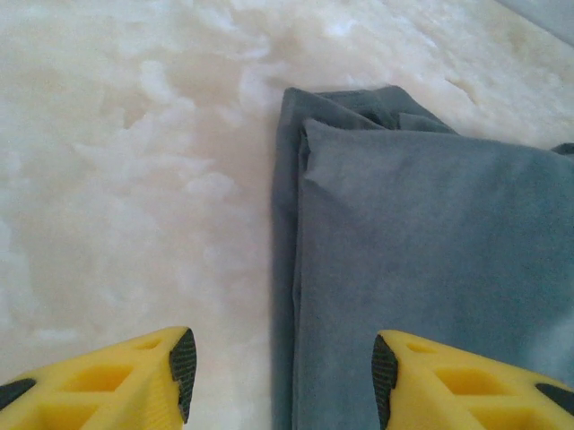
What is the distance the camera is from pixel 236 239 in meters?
0.162

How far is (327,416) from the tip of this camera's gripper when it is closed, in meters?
0.057

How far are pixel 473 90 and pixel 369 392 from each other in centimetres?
21.9

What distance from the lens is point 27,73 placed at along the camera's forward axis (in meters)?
0.156

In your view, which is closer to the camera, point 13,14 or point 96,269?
point 96,269

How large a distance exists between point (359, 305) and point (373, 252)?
25mm

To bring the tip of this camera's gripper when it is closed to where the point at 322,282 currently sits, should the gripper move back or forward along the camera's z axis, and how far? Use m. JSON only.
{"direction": "forward", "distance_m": 0.054}

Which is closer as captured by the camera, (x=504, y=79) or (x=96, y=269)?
(x=96, y=269)

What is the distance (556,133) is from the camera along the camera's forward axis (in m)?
0.261

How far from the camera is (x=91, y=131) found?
157mm

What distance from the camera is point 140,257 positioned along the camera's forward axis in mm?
147

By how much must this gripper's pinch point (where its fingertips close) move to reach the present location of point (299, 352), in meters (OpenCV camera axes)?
(0.006, 0.019, 0.045)

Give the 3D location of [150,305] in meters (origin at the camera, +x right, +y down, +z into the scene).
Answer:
(-0.053, 0.035, 0.143)

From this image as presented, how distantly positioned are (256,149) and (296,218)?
1.67 inches

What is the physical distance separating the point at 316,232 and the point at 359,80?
4.53 inches

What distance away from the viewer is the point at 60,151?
0.150 m

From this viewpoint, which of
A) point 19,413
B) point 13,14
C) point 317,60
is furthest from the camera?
point 317,60

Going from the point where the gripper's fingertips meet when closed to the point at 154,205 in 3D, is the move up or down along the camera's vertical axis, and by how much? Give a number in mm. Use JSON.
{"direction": "up", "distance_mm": 40}

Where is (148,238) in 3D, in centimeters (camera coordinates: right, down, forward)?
(-5.7, 0.9, 15.0)

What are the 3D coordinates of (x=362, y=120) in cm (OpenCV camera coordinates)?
(4.2, -5.0, 18.1)

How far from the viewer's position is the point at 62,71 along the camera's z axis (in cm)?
16.1

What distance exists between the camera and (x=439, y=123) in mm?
215

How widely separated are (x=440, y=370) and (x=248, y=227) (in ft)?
0.358

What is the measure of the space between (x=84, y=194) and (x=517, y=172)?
196mm

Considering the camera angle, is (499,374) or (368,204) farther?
(368,204)

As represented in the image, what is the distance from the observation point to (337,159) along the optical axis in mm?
158

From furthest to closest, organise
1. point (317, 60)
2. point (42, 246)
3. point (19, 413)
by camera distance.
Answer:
point (317, 60)
point (42, 246)
point (19, 413)
